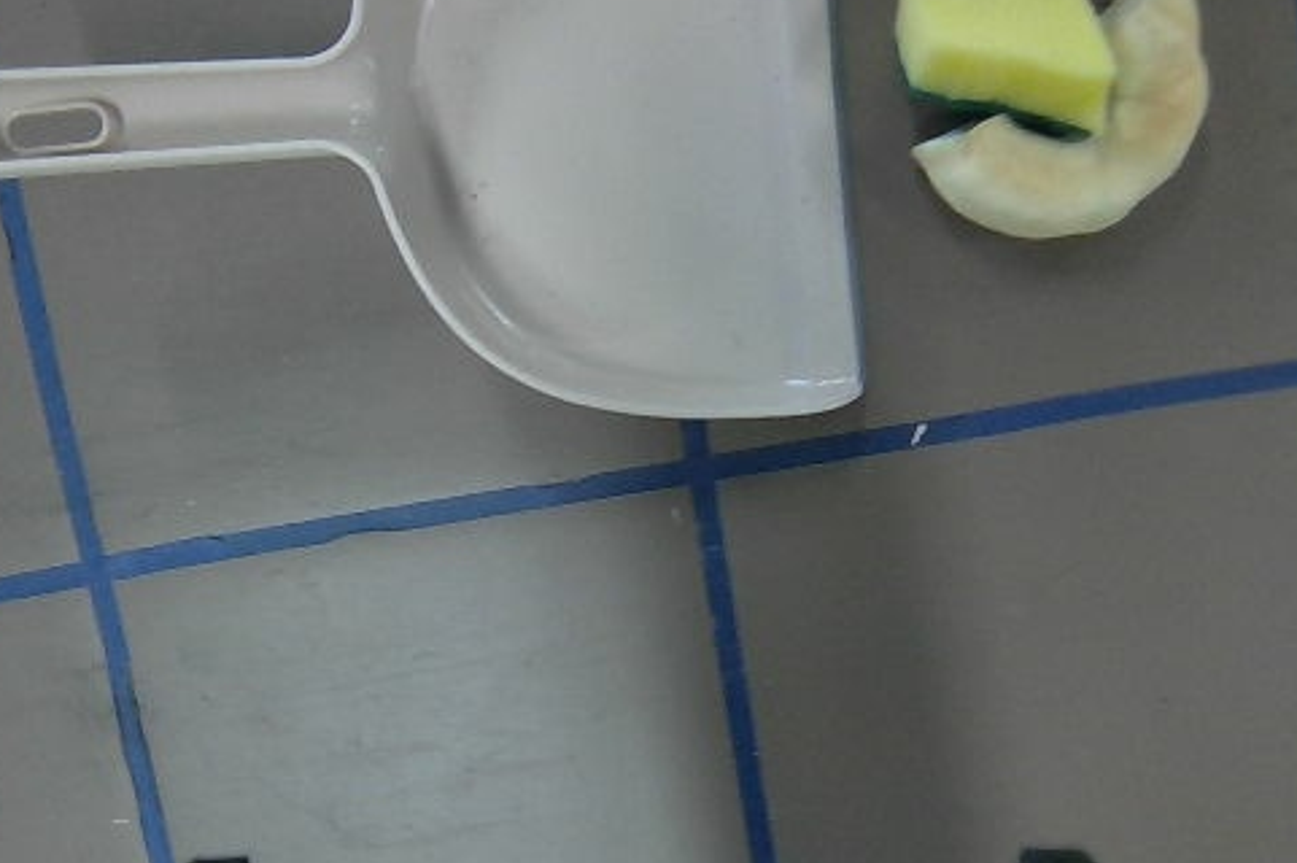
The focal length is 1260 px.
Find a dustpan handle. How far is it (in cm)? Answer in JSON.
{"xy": [157, 114], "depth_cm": 39.2}
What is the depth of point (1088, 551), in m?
0.475
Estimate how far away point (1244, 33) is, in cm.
44.8
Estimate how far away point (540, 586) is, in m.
0.486
